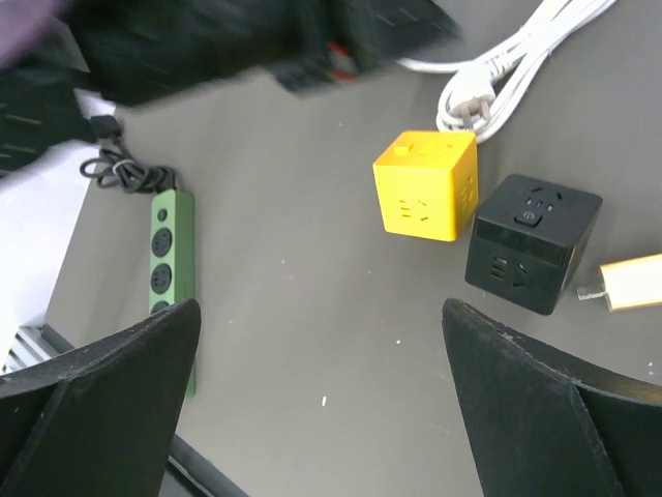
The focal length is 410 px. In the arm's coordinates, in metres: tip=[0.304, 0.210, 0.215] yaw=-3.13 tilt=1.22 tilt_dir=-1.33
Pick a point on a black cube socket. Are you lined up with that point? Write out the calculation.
Black cube socket: pixel (534, 225)
Going straight down, the gripper lands at: (458, 340)
Gap right in the picture ≈ 0.069 m
Gap up in the picture ≈ 0.058 m
Picture right, in the arm's axes = (cos(yaw), sin(yaw)) = (cos(-3.13), sin(-3.13)) = (-1.000, -0.012)
Picture up, in the arm's axes = (-sin(yaw), cos(yaw)) = (0.012, -1.000)
Move = gap right × picture right + gap up × picture up = 0.069 × (-1.000, -0.012) + 0.058 × (0.012, -1.000) = (-0.068, -0.059) m
New position = tip + move = (0.304, 0.210) + (-0.068, -0.059) = (0.236, 0.151) m
Distance to move = √((-0.068)² + (-0.059)²) = 0.090 m
Lined up (within 0.02 m)? 0.090 ≥ 0.02, so no
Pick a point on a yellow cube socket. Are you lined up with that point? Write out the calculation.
Yellow cube socket: pixel (426, 175)
Going straight down, the gripper lands at: (458, 340)
Gap right in the picture ≈ 0.007 m, ignoring height (the point only appears left of the landing spot because of the viewpoint)
Gap up in the picture ≈ 0.105 m
Picture right, in the arm's axes = (cos(yaw), sin(yaw)) = (cos(-3.13), sin(-3.13)) = (-1.000, -0.012)
Picture up, in the arm's axes = (-sin(yaw), cos(yaw)) = (0.012, -1.000)
Move = gap right × picture right + gap up × picture up = 0.007 × (-1.000, -0.012) + 0.105 × (0.012, -1.000) = (-0.006, -0.105) m
New position = tip + move = (0.304, 0.210) + (-0.006, -0.105) = (0.298, 0.105) m
Distance to move = √((-0.006)² + (-0.105)²) = 0.105 m
Lined up (within 0.02 m)? 0.105 ≥ 0.02, so no
